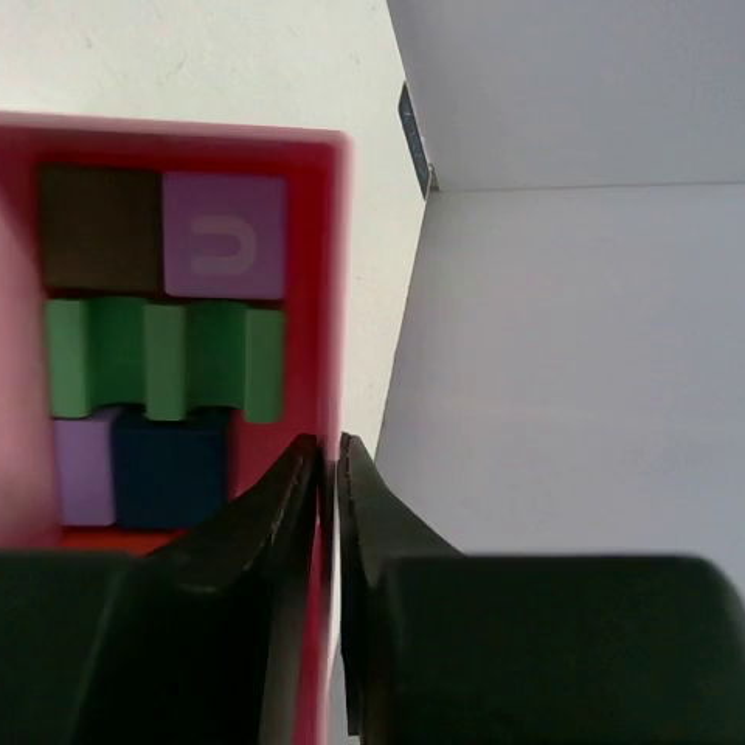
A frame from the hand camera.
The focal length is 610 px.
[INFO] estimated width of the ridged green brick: 28 mm
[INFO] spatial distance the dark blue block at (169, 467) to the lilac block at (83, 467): 21 mm
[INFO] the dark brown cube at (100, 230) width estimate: 27 mm
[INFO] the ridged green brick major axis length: 55 mm
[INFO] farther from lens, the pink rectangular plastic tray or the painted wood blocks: the painted wood blocks
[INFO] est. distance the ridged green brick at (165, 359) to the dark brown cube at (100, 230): 33 mm
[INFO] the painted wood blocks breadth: 28 mm
